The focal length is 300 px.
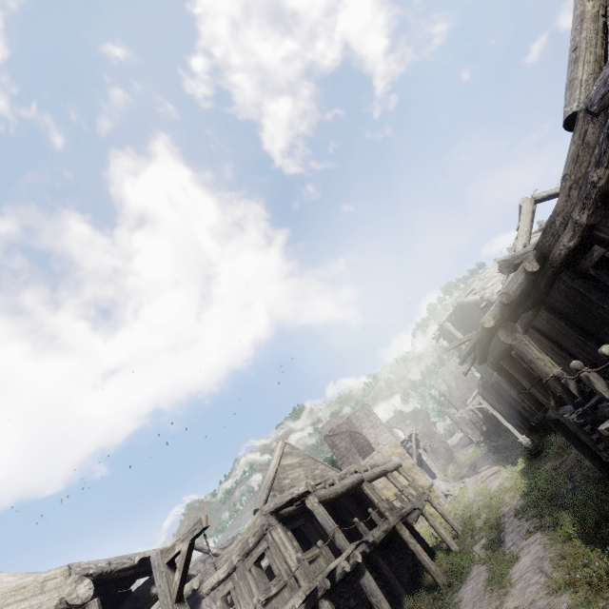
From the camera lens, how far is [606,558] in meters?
6.02

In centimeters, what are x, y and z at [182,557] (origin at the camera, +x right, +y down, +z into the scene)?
(-230, 475, 572)

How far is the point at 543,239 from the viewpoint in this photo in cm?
742

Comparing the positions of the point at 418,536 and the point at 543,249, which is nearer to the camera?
the point at 543,249

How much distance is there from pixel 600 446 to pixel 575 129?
7.24 meters

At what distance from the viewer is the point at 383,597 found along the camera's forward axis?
9414 mm

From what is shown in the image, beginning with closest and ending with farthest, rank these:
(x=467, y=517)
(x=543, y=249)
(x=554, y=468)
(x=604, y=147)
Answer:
(x=604, y=147) < (x=543, y=249) < (x=554, y=468) < (x=467, y=517)

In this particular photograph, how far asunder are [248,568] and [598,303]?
48.2ft

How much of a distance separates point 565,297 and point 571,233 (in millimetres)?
2952

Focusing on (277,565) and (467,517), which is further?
(467,517)

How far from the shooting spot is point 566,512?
372 inches

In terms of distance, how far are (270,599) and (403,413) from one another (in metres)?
45.6

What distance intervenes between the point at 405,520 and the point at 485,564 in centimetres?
558

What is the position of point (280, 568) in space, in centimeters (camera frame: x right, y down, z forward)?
(-91, 985, 1136)

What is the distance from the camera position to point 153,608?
50.4 ft

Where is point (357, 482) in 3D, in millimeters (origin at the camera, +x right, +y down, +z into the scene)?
(2504, 8459, 14438)

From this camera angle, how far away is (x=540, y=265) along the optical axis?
799 cm

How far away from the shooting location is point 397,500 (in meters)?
27.4

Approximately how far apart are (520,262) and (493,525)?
12299mm

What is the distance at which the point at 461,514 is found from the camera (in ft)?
66.1

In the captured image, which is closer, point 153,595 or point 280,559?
point 153,595

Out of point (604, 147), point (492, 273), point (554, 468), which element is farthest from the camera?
point (492, 273)

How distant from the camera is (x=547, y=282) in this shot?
334 inches
